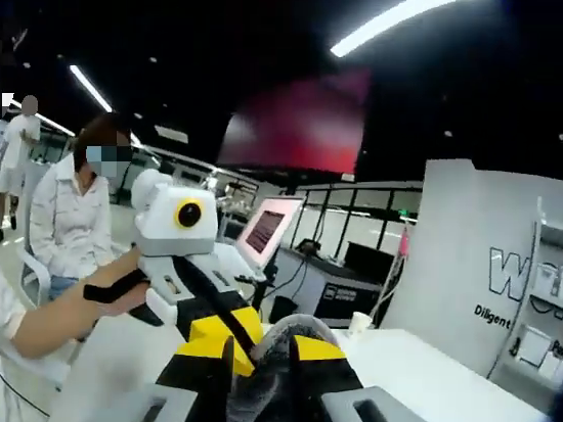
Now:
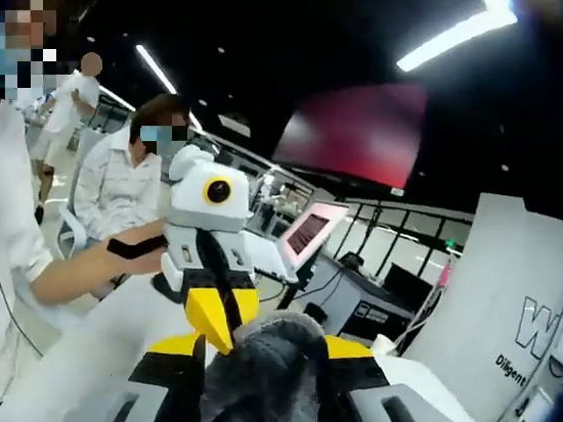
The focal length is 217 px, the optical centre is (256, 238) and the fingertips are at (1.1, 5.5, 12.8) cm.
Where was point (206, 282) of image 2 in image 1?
[204, 311]
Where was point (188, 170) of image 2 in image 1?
[153, 197]
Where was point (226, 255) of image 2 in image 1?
[210, 278]
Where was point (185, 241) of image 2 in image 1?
[165, 272]
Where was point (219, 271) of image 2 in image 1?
[211, 296]
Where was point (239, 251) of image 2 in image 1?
[220, 272]
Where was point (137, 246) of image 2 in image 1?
[114, 287]
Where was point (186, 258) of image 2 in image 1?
[173, 289]
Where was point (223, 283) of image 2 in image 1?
[220, 308]
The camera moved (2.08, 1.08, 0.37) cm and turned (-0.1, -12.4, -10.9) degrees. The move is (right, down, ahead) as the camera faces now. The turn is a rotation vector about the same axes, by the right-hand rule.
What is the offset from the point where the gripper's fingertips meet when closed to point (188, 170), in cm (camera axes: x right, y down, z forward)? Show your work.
Same point in image 1: (153, 197)
Lens distortion: too large to triangulate
Depth by eye ≈ 19.1 cm
Right of the camera ≈ -6.4 cm
Down from the camera ≈ -6.5 cm
Offset = (right, down, depth) - fingertips = (-6.4, -6.5, 19.1) - (1.1, 5.5, 12.8) = (-7.5, -12.0, 6.3) cm
Would the fingertips close on that exact spot? no
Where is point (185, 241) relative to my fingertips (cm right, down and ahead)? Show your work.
Same point in image 1: (165, 272)
Lens distortion: too large to triangulate
Depth by eye ≈ 18.7 cm
Right of the camera ≈ -6.3 cm
Down from the camera ≈ 0.3 cm
Offset = (right, down, depth) - fingertips = (-6.3, 0.3, 18.7) - (1.1, 5.5, 12.8) = (-7.4, -5.2, 5.9) cm
Would the fingertips close on that exact spot? no
